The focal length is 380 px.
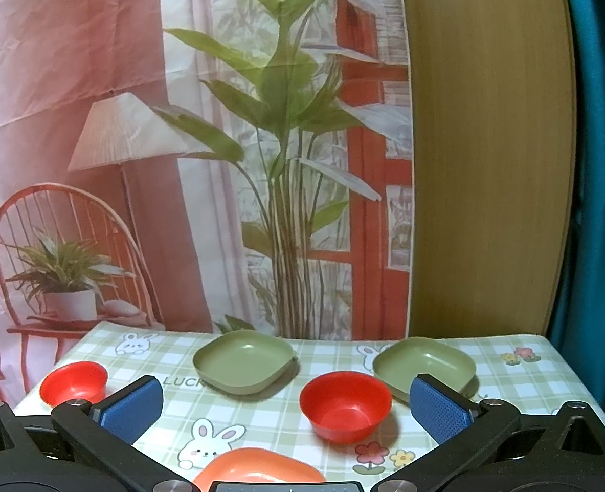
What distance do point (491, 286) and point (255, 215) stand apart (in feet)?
1.510

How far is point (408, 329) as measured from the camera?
69.5 centimetres

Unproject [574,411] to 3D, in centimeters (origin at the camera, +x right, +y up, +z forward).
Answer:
(6.9, -3.8, 7.1)

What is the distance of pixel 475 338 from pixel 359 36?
56.6 cm

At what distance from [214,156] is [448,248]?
44.3cm

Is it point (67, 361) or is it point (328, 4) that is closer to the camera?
point (328, 4)

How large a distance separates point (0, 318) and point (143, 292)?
45.2 cm

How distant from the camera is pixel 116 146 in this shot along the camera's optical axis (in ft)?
1.982

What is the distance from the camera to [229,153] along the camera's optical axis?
0.615 meters

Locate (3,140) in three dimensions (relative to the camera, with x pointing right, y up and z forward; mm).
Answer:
(-602, 238, 583)

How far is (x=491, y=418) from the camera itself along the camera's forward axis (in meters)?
0.076

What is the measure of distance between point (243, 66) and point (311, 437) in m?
0.557

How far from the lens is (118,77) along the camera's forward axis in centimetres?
55.8

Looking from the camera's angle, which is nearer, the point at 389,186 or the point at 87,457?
the point at 87,457

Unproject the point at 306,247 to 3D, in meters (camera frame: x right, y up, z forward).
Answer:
(0.006, -0.003, 0.670)

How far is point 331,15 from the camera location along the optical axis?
0.528 metres

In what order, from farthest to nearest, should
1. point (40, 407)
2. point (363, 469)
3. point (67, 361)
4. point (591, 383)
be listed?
point (67, 361) → point (591, 383) → point (40, 407) → point (363, 469)

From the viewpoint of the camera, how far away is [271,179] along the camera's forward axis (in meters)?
0.629

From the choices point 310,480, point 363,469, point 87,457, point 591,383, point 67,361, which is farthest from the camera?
point 67,361

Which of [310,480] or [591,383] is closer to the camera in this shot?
[310,480]

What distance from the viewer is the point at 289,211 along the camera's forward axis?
648mm

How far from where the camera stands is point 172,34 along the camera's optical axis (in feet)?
1.764

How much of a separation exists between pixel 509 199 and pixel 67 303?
3.077 feet
